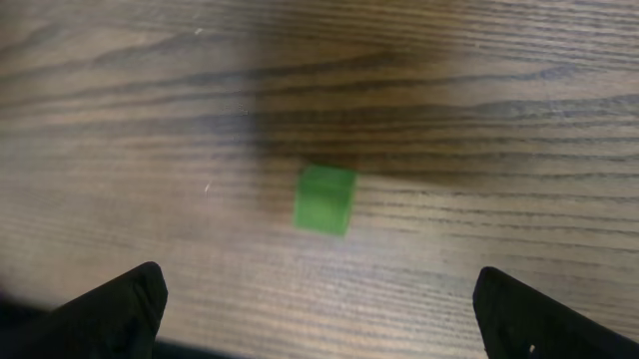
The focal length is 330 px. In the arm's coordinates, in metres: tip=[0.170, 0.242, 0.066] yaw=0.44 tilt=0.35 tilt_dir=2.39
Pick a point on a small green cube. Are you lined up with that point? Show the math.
Small green cube: pixel (326, 199)
Where the gripper would land: (345, 212)
Gap right in the image ≈ -0.010 m
Gap up in the image ≈ 0.006 m
Image right, in the arm's axes = (cos(yaw), sin(yaw)) = (cos(0.44), sin(0.44)) = (0.905, 0.426)
Image up, in the arm's axes = (-sin(yaw), cos(yaw)) = (-0.426, 0.905)
Move = gap right × image right + gap up × image up = -0.010 × (0.905, 0.426) + 0.006 × (-0.426, 0.905) = (-0.012, 0.001) m
Target = tip + move = (0.170, 0.242) + (-0.012, 0.001) = (0.158, 0.243) m
Distance to move = √((-0.012)² + 0.001²) = 0.012 m
Lined up (within 0.02 m)? 0.012 < 0.02, so yes
